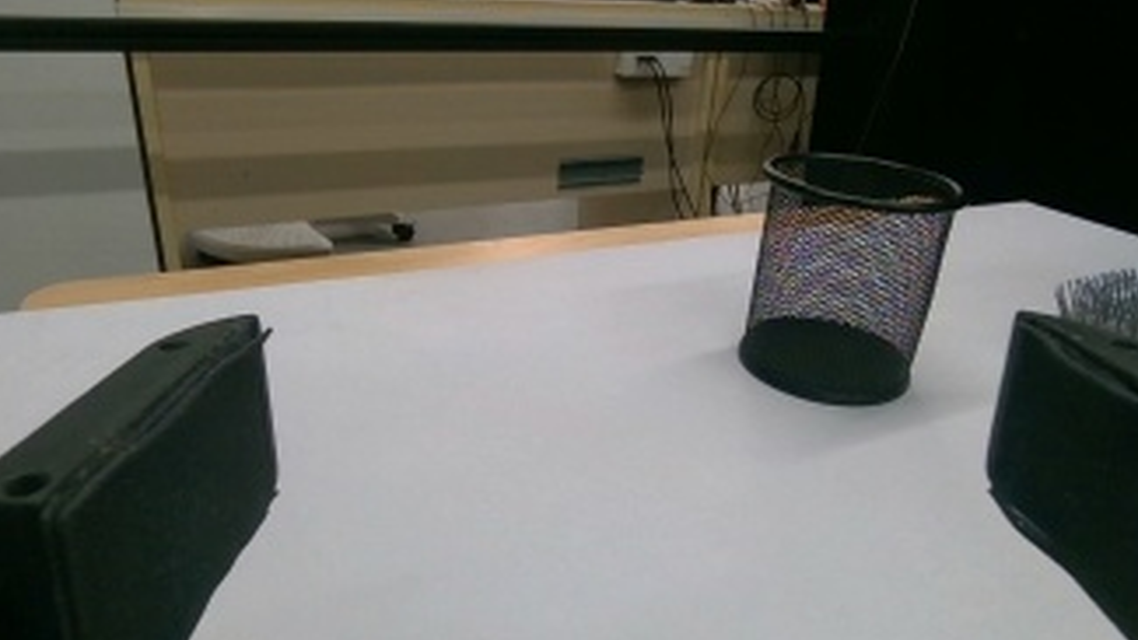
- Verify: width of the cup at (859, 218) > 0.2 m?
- no
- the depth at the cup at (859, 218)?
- ~0.315 m
